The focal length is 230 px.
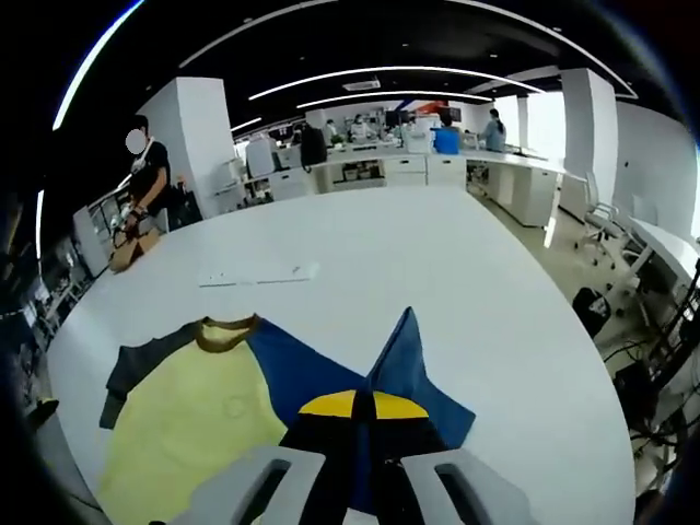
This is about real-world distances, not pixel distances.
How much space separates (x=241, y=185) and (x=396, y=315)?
259.9 cm

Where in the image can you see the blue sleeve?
(410,366)

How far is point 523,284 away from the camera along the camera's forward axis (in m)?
0.321

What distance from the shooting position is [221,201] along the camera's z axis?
2376mm

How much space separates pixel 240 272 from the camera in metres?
0.469

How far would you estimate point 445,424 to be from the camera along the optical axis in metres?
0.164

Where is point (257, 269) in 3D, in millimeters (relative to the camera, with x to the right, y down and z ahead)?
(-218, -30, 466)

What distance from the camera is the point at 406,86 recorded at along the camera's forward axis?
401.7 centimetres

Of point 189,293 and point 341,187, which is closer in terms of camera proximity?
point 189,293

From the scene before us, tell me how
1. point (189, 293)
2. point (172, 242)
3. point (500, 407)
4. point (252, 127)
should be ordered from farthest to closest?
point (252, 127) → point (172, 242) → point (189, 293) → point (500, 407)

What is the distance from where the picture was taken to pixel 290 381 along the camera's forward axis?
0.760ft

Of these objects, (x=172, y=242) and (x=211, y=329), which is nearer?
(x=211, y=329)

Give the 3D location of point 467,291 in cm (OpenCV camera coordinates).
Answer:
(16.7, 1.2, 33.1)

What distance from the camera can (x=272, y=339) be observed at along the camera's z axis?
0.937ft

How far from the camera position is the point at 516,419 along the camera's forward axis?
0.159 meters

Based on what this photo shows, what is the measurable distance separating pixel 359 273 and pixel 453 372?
23.3cm

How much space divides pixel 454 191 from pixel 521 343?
661mm

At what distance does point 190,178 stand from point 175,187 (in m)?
1.157
